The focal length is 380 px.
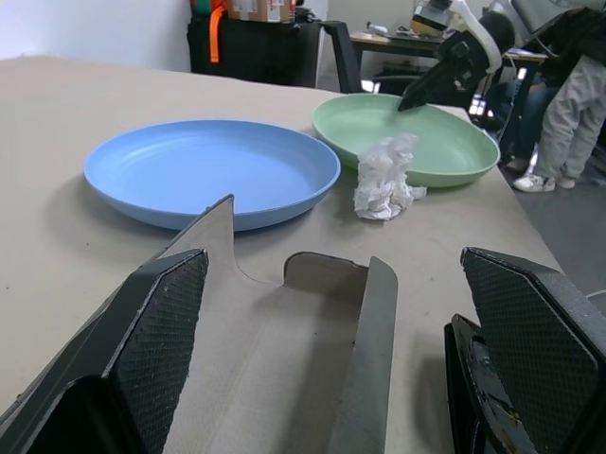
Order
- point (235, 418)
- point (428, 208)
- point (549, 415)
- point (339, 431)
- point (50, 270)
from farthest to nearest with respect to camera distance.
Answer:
point (428, 208) → point (50, 270) → point (235, 418) → point (339, 431) → point (549, 415)

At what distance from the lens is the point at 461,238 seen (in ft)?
0.904

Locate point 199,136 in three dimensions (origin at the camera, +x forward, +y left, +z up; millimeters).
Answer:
(373, 104, 93)

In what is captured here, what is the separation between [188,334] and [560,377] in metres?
0.076

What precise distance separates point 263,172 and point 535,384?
0.282 m

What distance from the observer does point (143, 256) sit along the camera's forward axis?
0.228 metres

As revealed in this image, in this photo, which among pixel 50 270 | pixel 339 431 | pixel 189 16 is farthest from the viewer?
pixel 189 16

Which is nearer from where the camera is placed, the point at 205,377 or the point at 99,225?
the point at 205,377

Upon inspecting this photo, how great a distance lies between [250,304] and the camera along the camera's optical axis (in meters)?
0.194

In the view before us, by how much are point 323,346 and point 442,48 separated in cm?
38.4

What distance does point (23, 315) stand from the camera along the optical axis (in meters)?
0.186

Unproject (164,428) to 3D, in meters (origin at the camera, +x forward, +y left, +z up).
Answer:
(0.072, 0.027, -0.039)

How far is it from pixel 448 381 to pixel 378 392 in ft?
0.167

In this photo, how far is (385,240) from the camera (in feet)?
0.874

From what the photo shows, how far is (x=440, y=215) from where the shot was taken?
304mm

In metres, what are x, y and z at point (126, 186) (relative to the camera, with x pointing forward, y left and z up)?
(0.281, 0.134, 0.033)

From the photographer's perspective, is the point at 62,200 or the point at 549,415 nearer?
the point at 549,415

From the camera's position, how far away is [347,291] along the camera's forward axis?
0.647 feet

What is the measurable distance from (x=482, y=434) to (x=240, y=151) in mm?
299

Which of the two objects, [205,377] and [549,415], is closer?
[549,415]

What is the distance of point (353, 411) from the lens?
0.114 meters

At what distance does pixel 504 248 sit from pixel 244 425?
219 millimetres

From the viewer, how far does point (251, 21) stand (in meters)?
1.059
